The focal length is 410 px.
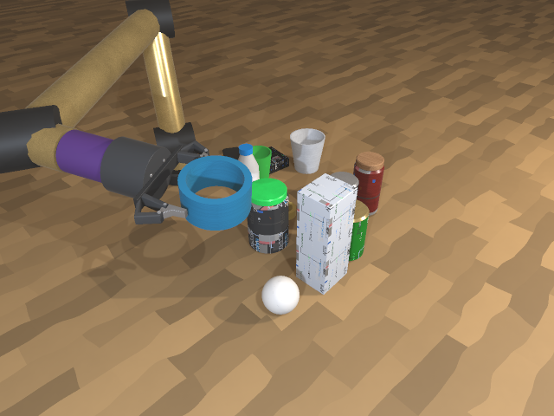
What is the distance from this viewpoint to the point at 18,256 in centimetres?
86.5

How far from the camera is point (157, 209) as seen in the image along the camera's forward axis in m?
0.528

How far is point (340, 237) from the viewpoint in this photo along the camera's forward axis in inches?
28.20

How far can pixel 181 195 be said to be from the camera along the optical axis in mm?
524

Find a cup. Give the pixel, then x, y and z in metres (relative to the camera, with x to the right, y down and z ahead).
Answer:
(306, 153), at (0.076, -0.137, 1.047)

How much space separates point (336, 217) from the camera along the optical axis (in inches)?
26.47

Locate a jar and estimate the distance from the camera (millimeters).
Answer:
[268, 216], 789 millimeters

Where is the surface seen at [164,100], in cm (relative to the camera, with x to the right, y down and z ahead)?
(-26.8, -25.3, 97.7)

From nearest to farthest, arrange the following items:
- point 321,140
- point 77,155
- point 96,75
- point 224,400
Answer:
1. point 77,155
2. point 224,400
3. point 96,75
4. point 321,140

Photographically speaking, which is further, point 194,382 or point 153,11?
point 153,11

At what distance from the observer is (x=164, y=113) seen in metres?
0.987

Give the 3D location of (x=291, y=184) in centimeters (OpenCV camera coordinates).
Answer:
(3.7, -6.1, 105.9)

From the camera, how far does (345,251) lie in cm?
76.1

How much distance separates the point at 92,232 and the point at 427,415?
29.50 inches

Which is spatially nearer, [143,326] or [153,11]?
[143,326]

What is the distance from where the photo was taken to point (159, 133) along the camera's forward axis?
0.997 metres

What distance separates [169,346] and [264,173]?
484 millimetres

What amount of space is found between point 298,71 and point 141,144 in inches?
50.52

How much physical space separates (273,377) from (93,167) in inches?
16.01
